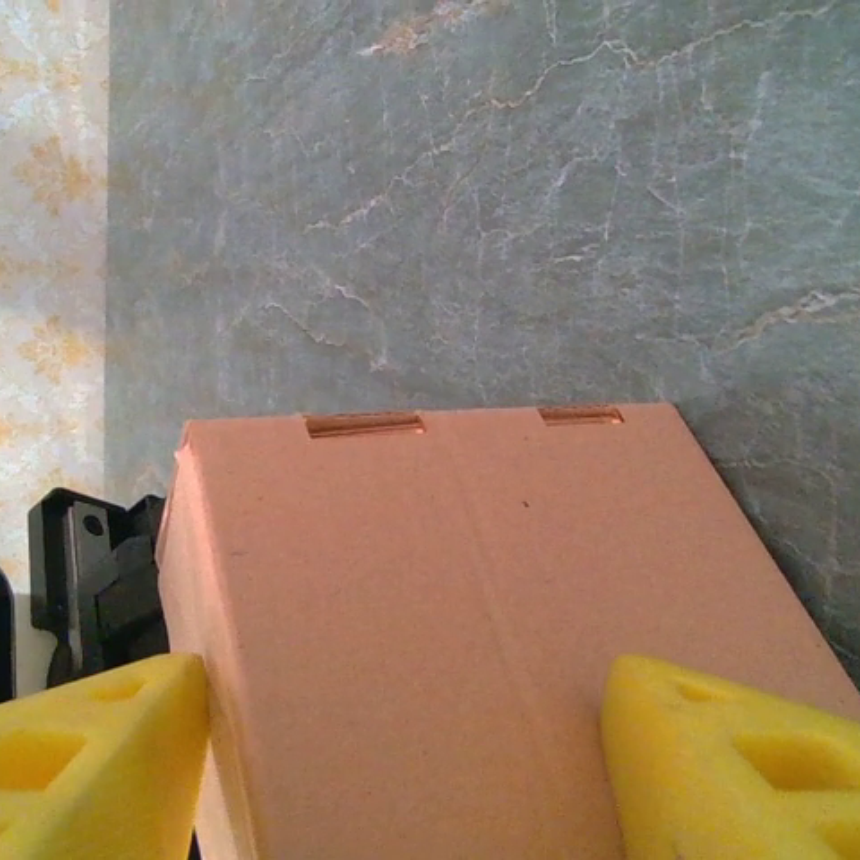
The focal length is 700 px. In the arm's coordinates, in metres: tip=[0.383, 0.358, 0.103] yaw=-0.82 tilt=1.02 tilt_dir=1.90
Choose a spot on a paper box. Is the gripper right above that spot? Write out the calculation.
Paper box: pixel (454, 592)
Where the gripper would land: (409, 687)
Offset right in the image ≈ 0.000 m
Offset up in the image ≈ 0.012 m
Image right, in the arm's axes = (cos(yaw), sin(yaw)) = (cos(-0.82), sin(-0.82)) = (0.682, -0.731)
Image up, in the arm's axes = (-sin(yaw), cos(yaw)) = (0.731, 0.682)
Move = offset right × image right + offset up × image up = 0.000 × (0.682, -0.731) + 0.012 × (0.731, 0.682) = (0.009, 0.008) m
Target = tip + move = (0.383, 0.358) + (0.009, 0.008) = (0.392, 0.366) m
Distance to move = √(0.009² + 0.008²) = 0.012 m
Lined up (within 0.02 m)? 0.012 < 0.02, so yes
